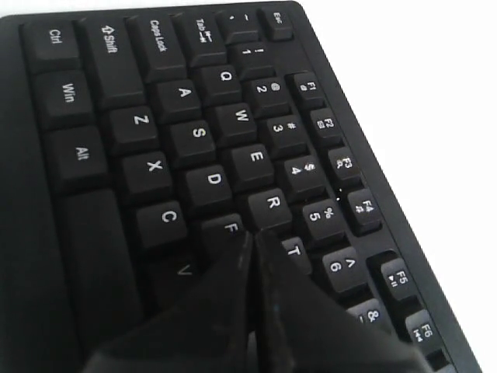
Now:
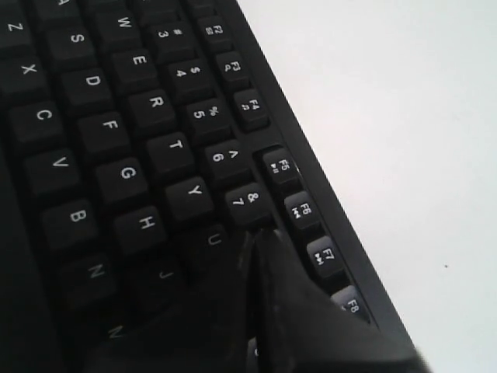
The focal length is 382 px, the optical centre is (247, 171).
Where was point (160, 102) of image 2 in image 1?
[276, 203]
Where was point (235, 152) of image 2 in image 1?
[352, 261]
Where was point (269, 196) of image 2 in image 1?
[387, 313]
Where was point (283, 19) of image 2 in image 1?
[375, 102]
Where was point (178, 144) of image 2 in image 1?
[296, 250]
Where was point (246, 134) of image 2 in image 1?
[359, 238]
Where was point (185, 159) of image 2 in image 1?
[303, 268]
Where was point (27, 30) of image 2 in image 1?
[152, 124]
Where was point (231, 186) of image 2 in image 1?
[348, 300]
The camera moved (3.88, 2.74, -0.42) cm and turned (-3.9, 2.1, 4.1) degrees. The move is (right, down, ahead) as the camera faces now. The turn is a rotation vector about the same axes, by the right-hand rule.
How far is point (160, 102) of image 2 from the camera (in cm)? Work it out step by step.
In image 1: (276, 203)
Lens distortion: small
With the camera's turn undone = (276, 203) rotated by (3.9, -2.1, -4.1) degrees = (263, 175)
Parallax in x = 263 - 160 = 103 px
Pixels from centre = 263 - 247 = 16 px
Depth = (focal length * move right - pixels from centre * move ahead) / parallax = (382 * 3.88 - 16 * (-0.42)) / 103 = (1482.16 - (-6.72)) / 103 = 1488.88 / 103 = 14.5 cm
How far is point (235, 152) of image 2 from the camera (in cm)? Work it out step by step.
In image 1: (352, 261)
Lens distortion: small
With the camera's turn undone = (352, 261) rotated by (3.9, -2.1, -4.1) degrees = (341, 226)
Parallax in x = 341 - 235 = 106 px
Pixels from centre = 341 - 247 = 94 px
Depth = (focal length * move right - pixels from centre * move ahead) / parallax = (382 * 3.88 - 94 * (-0.42)) / 106 = (1482.16 - (-39.48)) / 106 = 1521.64 / 106 = 14.4 cm
